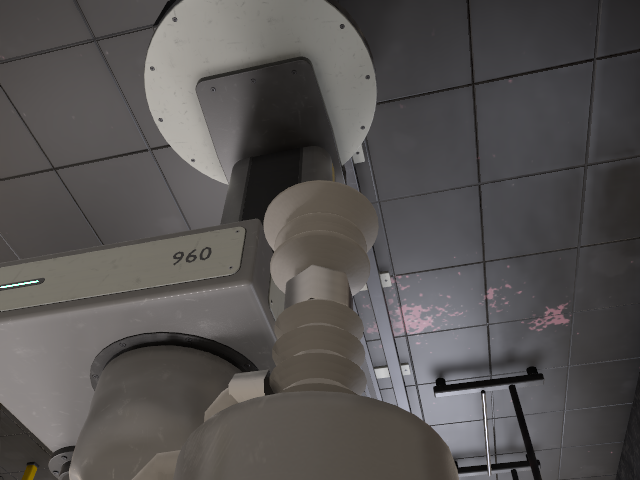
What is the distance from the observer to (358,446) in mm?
66

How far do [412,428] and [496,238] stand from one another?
1.638 m

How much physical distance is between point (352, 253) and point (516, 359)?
2.053 metres

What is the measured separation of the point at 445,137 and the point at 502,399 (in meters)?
1.199

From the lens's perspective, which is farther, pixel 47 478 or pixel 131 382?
pixel 47 478

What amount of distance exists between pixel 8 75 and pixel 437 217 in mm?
1120

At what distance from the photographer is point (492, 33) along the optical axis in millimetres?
1244

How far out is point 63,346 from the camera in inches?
19.45

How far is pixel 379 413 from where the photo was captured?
0.070m

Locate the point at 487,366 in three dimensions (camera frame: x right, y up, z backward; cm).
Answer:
(59.3, -44.8, -203.1)

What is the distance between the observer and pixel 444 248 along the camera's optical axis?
65.38 inches

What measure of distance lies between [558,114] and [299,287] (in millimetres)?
1424

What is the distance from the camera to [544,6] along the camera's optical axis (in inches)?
47.43

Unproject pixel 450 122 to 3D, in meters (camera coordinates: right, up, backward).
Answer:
(0.316, 0.284, -1.389)

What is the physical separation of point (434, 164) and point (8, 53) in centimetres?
103.2

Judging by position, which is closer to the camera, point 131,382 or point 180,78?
point 131,382

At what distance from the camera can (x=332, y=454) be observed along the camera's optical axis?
0.064m

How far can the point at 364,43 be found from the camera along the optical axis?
1012 mm

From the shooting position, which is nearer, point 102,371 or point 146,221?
point 102,371

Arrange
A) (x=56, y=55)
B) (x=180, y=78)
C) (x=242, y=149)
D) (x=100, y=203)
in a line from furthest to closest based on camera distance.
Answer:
(x=100, y=203) > (x=56, y=55) > (x=242, y=149) > (x=180, y=78)

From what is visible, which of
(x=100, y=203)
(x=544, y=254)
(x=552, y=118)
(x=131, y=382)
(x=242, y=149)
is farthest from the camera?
(x=544, y=254)

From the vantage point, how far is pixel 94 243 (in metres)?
1.661

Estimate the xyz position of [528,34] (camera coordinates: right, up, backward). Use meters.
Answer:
(0.452, 0.446, -1.244)
